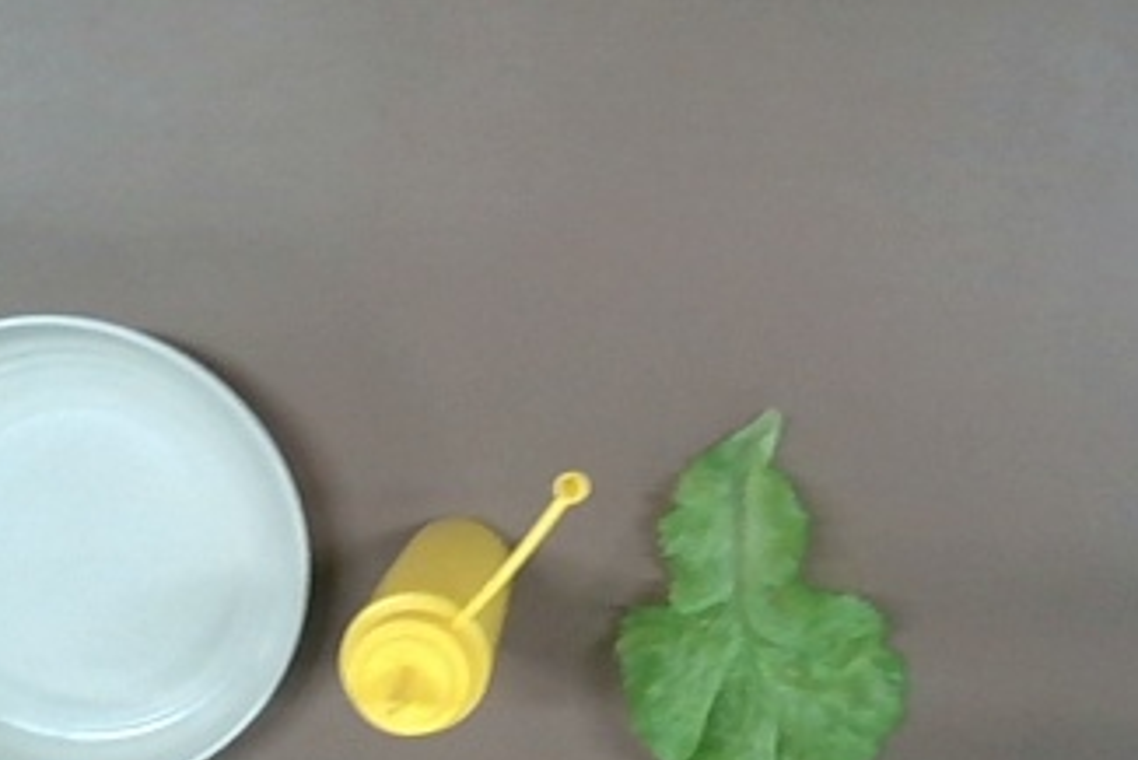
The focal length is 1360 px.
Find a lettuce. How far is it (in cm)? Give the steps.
Pixel: (761, 677)
Edge pixels: (625, 689), (818, 589)
Size in pixels = √((818 - 625)² + (689 - 589)²) = 217 px
Physical size ≈ 9.0 cm
Depth = focal length · physical size / size in pixels = 1360 · 9.0 / 217 = 56.4 cm
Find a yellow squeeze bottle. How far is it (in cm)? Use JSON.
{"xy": [421, 642], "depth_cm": 42.0}
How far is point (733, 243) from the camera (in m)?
0.552
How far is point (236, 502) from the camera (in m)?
0.560
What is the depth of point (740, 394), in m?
0.563
